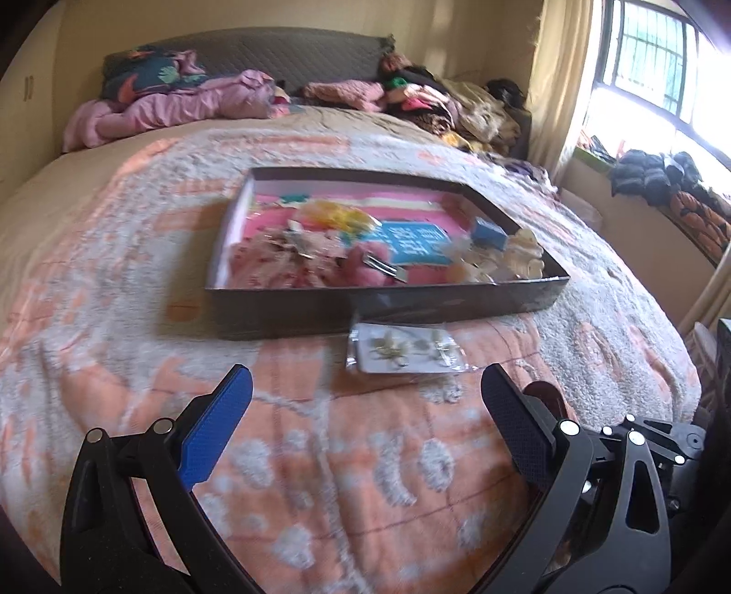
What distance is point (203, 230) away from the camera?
0.799ft

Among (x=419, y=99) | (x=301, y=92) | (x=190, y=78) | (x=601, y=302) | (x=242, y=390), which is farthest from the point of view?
(x=301, y=92)

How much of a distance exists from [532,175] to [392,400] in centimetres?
157.7

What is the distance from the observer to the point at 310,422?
0.426 feet

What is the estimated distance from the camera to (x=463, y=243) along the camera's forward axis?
26.2 centimetres

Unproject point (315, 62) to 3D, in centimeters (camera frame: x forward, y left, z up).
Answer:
(141.8, 32.9, 153.8)

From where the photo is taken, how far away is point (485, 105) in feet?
4.491

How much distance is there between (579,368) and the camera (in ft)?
0.612

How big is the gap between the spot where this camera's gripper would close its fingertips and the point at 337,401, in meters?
0.030

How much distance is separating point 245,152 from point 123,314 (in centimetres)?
43.3

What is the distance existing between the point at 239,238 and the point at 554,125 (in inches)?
75.96

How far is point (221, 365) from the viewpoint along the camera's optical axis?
0.463 feet

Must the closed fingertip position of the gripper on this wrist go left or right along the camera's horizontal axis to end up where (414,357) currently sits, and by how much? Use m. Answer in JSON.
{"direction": "right", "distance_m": 0.029}

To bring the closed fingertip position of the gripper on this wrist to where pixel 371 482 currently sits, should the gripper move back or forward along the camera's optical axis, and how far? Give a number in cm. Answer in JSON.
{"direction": "back", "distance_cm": 1.8}

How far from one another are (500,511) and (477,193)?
1.209ft

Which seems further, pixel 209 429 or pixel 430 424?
pixel 430 424

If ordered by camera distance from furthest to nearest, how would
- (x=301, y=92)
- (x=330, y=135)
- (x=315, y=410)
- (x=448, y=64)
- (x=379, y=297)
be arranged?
(x=448, y=64) → (x=301, y=92) → (x=330, y=135) → (x=379, y=297) → (x=315, y=410)

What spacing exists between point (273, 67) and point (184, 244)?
6.155 feet

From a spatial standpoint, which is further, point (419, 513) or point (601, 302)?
point (601, 302)

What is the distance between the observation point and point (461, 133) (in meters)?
1.490

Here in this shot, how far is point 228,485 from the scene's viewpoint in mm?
96

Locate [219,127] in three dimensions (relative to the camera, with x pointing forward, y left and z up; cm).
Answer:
(77.0, 51.1, 57.4)

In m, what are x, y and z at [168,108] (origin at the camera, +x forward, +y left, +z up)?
(0.792, 0.841, 0.785)

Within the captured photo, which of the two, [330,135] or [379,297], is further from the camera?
[330,135]

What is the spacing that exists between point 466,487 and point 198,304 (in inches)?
7.97

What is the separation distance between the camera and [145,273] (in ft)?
0.607

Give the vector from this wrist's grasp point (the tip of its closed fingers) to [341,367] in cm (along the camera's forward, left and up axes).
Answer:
(2.7, 1.3, -0.9)
